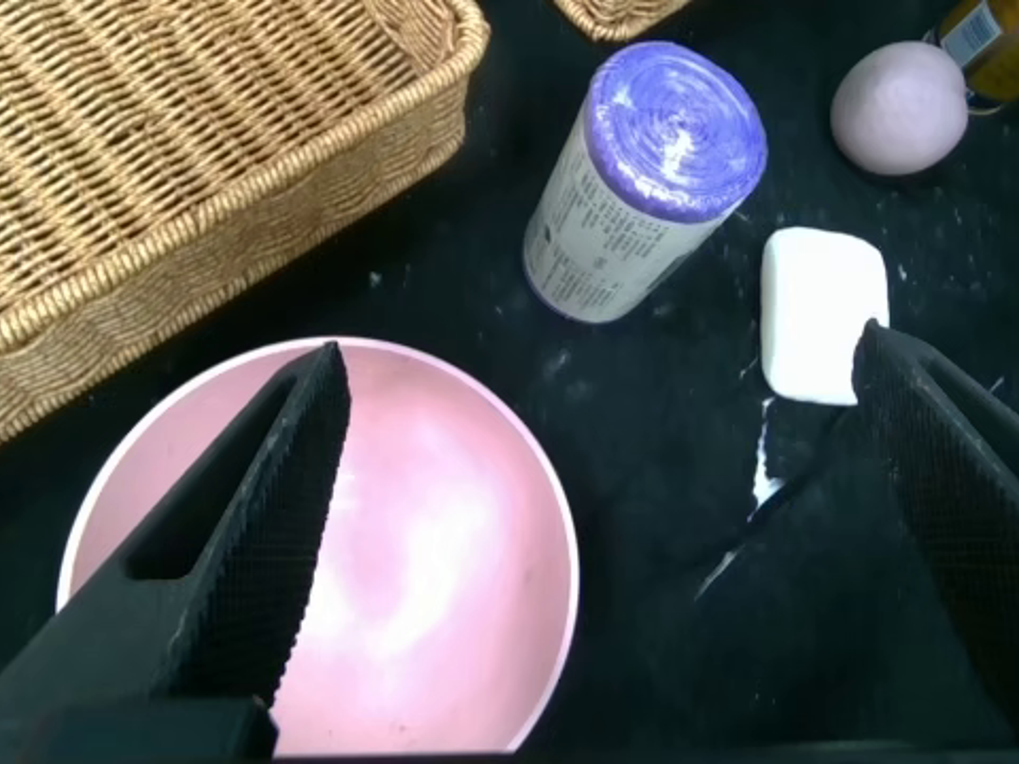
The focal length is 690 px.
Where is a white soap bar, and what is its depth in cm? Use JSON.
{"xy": [824, 279], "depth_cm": 33.4}
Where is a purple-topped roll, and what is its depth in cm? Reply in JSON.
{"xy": [659, 168], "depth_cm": 21.7}
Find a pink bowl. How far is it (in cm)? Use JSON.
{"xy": [434, 639], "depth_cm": 26.7}
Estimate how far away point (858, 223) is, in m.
0.374
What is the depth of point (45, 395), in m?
0.251
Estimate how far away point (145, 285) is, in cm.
23.5
